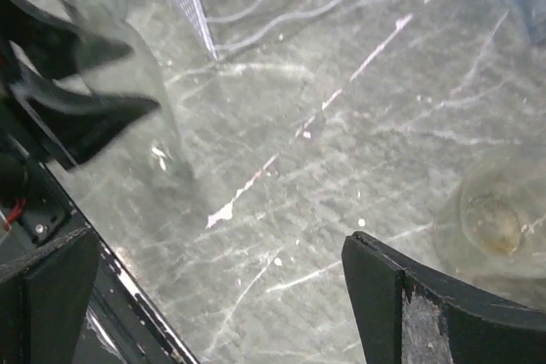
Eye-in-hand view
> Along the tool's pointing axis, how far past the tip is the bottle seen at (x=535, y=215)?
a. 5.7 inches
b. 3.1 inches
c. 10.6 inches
a
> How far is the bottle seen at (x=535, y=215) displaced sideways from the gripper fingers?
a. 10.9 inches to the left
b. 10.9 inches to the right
b
